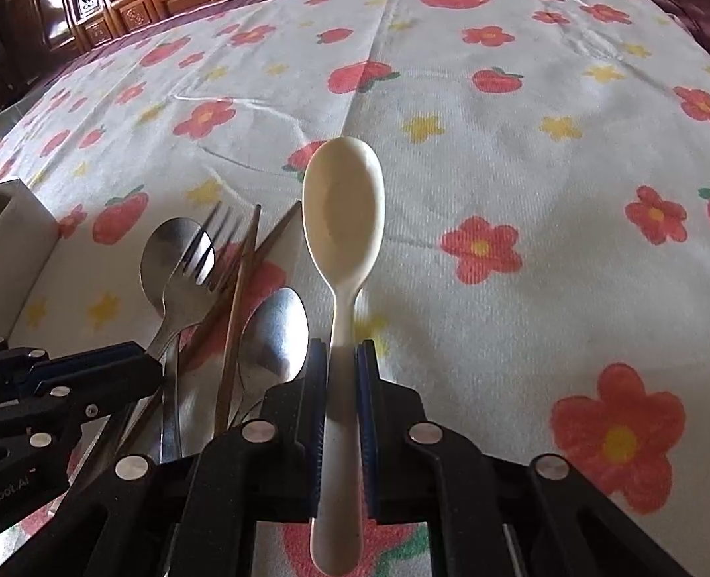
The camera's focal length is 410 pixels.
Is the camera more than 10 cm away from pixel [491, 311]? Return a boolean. true
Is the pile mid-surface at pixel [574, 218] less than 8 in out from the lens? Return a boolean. true
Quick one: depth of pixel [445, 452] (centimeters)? 7.7 cm
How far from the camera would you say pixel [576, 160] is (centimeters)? 18.4 cm
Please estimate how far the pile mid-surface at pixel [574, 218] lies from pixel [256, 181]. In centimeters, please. 17.2 cm
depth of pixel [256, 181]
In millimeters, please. 226 mm
